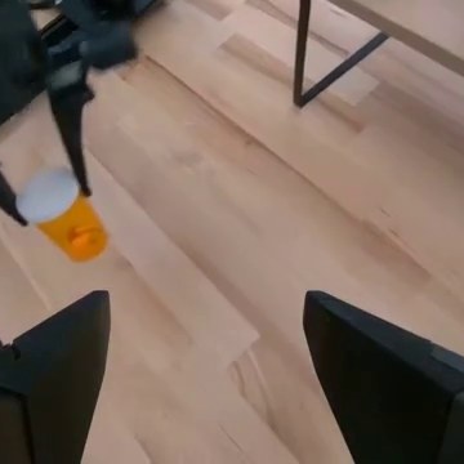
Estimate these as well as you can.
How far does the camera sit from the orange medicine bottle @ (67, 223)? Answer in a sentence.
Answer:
In camera coordinates, the orange medicine bottle @ (67, 223) has a depth of 30.4 centimetres.
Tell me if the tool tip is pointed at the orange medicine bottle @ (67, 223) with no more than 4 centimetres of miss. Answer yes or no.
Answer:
No
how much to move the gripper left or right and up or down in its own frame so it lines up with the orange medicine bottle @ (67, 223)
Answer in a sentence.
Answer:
Aligning the claw with the orange medicine bottle @ (67, 223) in gripper coordinates takes 8.6 centimetres left and 4.4 centimetres down.
